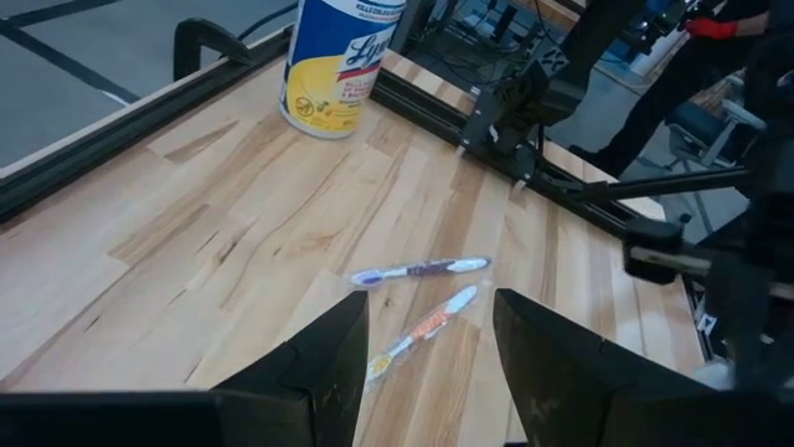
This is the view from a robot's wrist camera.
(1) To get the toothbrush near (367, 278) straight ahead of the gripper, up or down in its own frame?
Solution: down
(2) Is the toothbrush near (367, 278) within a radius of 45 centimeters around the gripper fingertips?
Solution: yep
